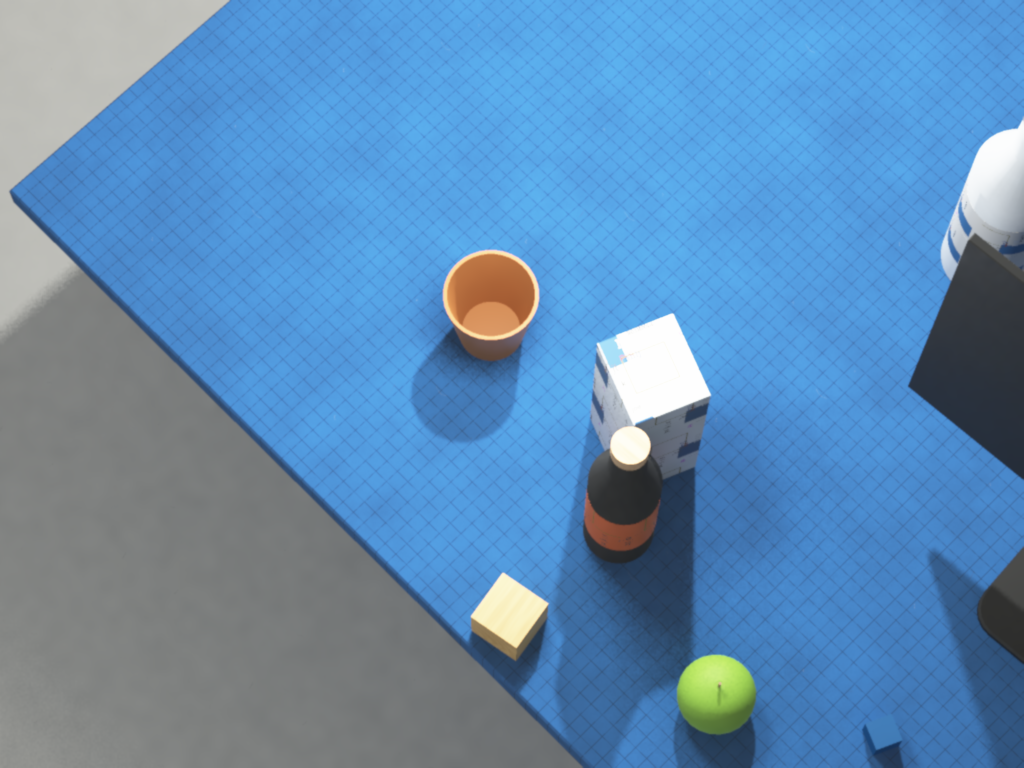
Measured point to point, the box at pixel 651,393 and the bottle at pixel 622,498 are 0.09 m apart.
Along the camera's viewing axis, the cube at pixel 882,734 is 2.38 m out.
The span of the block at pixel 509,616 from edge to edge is 0.05 m.
